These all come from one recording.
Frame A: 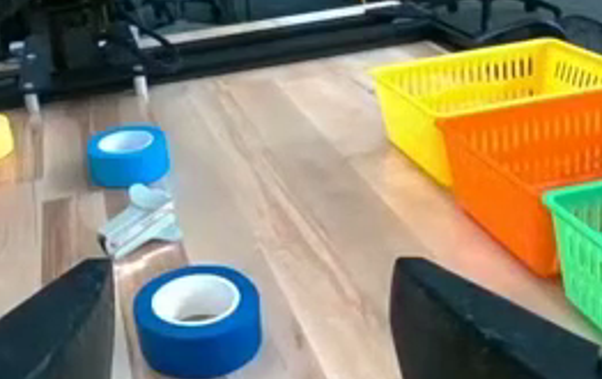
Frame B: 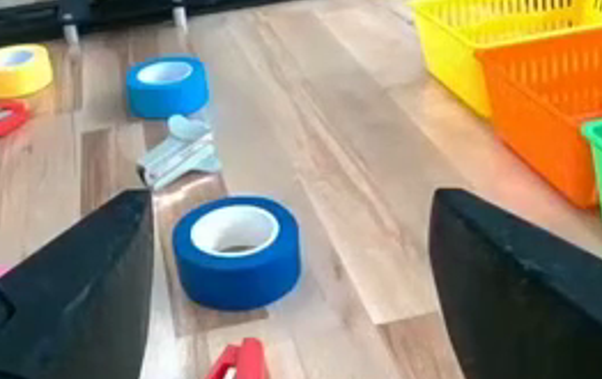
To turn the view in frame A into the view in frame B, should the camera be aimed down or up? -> Down
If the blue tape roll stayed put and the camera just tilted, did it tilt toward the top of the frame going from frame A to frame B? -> No
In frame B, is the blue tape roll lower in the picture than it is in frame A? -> No
